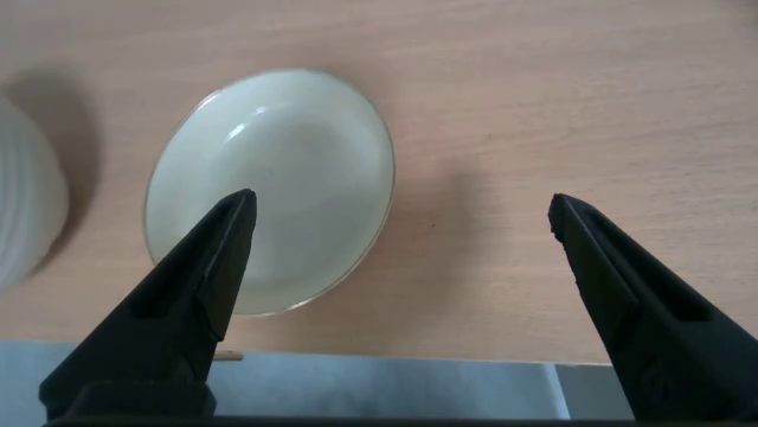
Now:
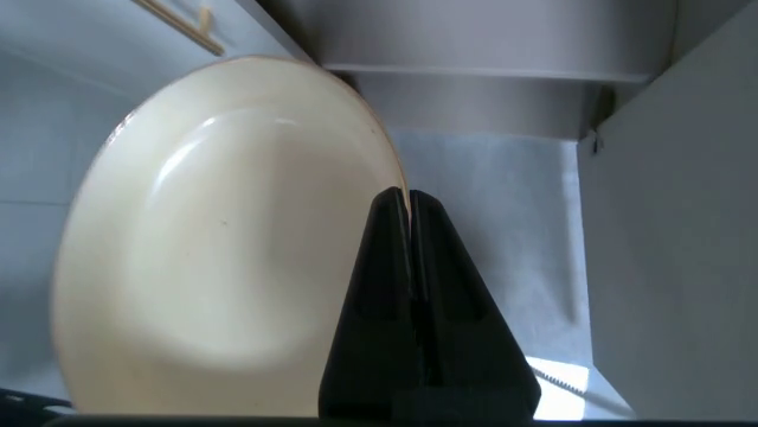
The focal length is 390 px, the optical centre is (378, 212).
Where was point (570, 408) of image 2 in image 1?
out of view
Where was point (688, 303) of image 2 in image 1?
out of view
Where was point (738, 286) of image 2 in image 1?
out of view
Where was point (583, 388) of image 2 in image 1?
out of view
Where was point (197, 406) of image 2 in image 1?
out of view
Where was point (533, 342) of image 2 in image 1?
out of view
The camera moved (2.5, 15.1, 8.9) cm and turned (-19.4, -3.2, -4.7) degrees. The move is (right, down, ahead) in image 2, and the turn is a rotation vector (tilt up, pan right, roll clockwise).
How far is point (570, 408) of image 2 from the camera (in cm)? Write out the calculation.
In image 1: out of view, so can't triangulate
Depth ≈ 80.8 cm
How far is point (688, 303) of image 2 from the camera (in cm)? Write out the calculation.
In image 1: out of view, so can't triangulate
Depth ≈ 34.7 cm
